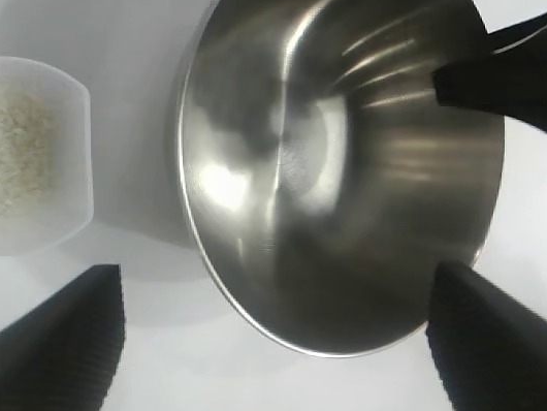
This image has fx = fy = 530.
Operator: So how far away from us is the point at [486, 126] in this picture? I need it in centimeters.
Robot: 31.0 cm
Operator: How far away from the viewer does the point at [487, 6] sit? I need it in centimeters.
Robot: 39.7 cm
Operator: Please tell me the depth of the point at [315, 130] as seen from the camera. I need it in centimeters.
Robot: 35.2 cm
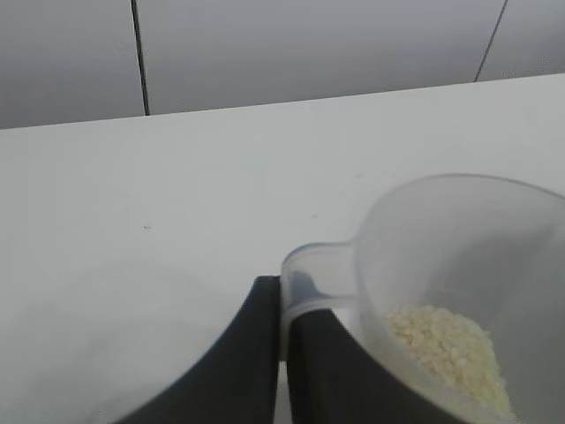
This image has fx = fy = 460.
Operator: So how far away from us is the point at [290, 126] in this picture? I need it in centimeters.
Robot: 37.1 cm
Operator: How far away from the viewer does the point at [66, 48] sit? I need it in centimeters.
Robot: 37.8 cm
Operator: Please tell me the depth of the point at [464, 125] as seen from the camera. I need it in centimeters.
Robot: 40.8 cm
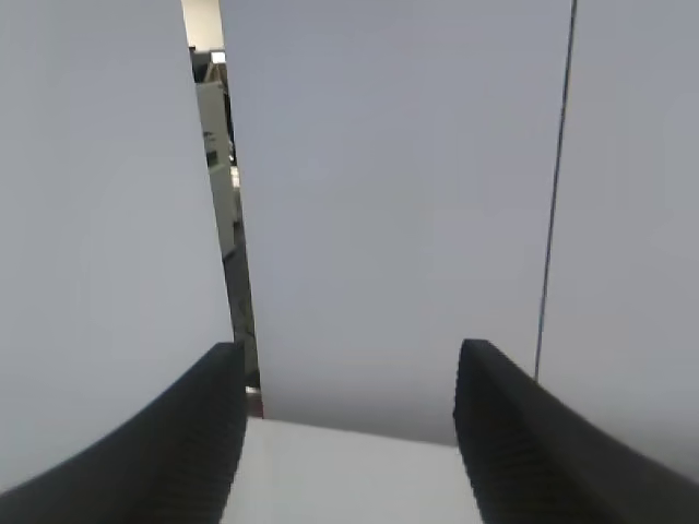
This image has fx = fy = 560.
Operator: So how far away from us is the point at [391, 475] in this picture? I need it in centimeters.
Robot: 67.6 cm
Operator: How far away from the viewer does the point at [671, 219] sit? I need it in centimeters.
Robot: 62.3 cm
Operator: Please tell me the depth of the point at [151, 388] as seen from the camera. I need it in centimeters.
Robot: 64.8 cm
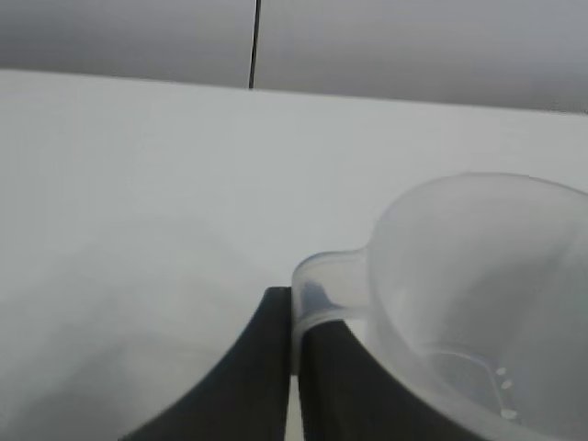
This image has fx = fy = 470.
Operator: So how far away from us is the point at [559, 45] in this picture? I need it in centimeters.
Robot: 46.3 cm
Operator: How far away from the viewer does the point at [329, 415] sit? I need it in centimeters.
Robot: 6.6 cm
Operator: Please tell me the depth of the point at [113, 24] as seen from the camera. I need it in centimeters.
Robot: 42.0 cm
